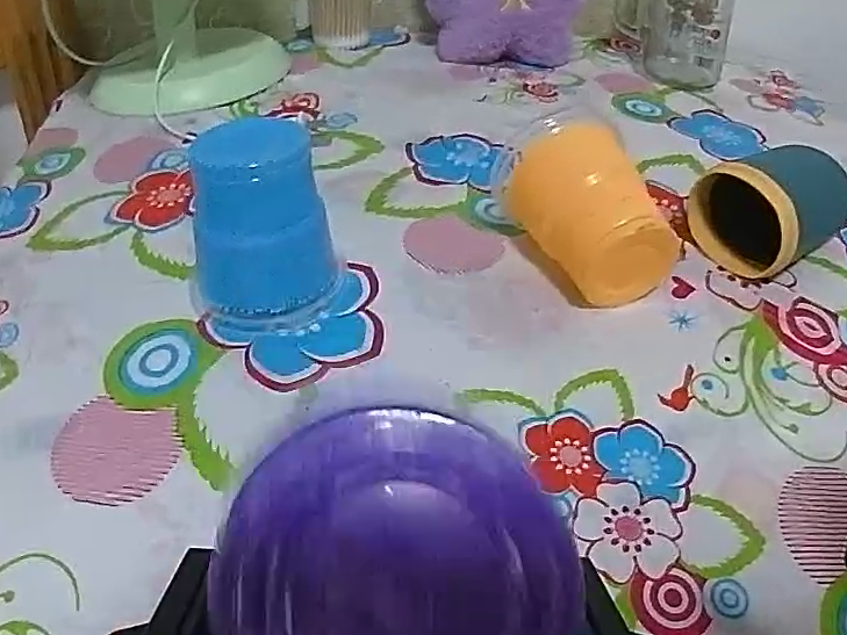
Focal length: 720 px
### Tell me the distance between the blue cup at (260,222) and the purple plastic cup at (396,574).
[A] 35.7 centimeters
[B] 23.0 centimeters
B

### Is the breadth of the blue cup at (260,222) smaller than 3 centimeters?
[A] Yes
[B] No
B

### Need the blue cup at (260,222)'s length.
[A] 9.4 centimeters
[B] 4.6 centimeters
A

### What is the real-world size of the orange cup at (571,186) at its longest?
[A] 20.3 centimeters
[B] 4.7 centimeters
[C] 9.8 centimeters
C

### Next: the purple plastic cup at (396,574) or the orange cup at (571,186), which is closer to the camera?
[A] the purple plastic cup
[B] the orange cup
A

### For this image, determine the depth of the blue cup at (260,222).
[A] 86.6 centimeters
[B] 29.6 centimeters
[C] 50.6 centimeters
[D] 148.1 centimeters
B

